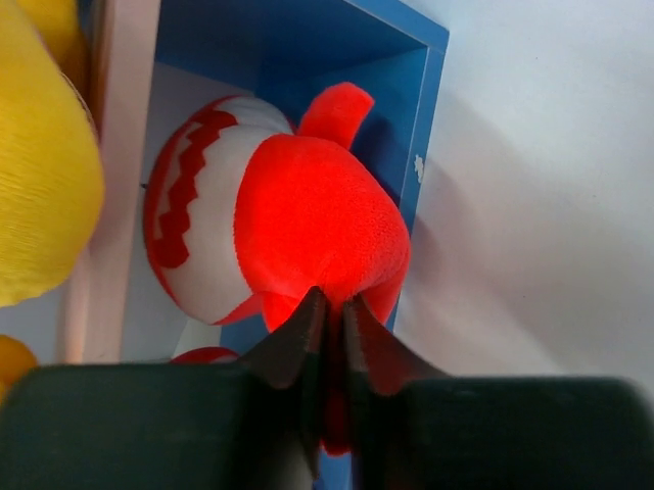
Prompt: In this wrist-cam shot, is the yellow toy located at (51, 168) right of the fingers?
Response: Nope

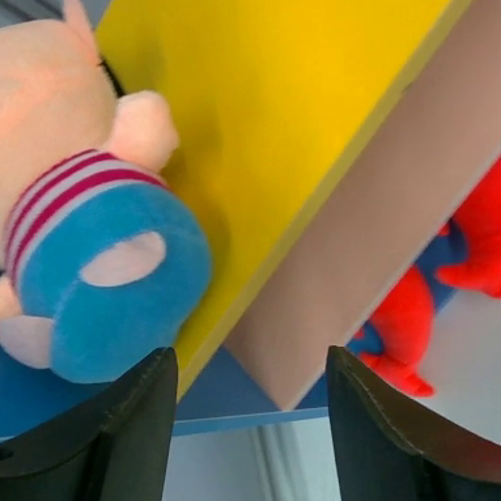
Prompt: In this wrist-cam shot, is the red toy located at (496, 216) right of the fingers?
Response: Yep

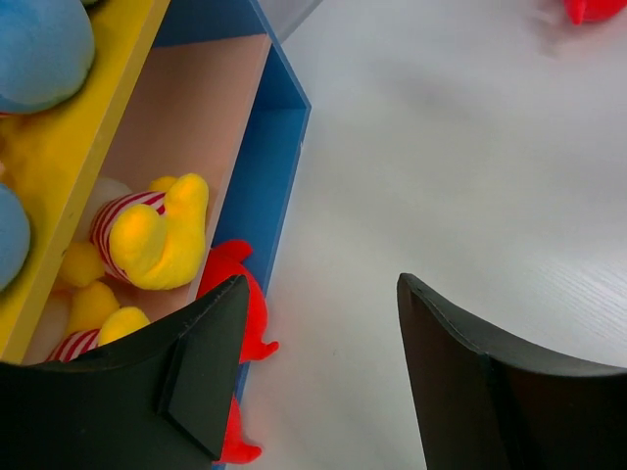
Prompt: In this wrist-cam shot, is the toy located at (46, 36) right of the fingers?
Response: Nope

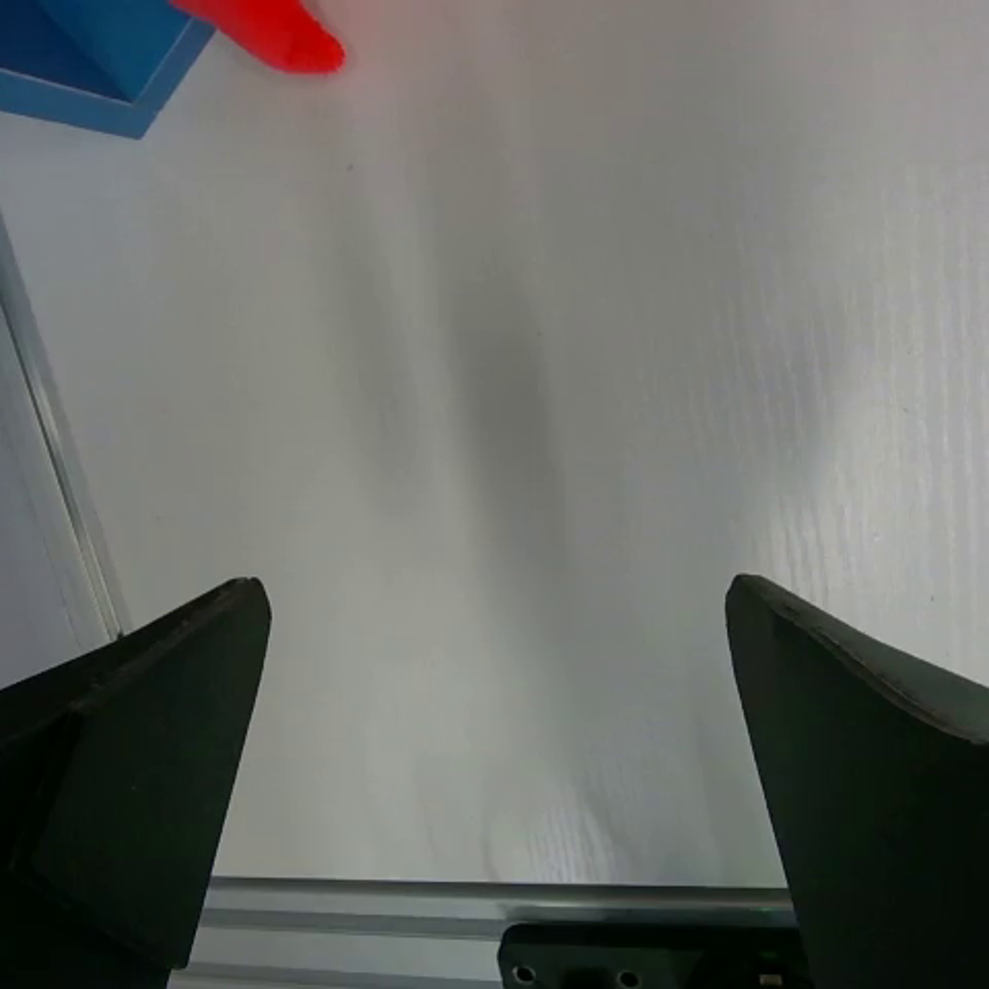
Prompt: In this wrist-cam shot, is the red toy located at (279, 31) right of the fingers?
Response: Nope

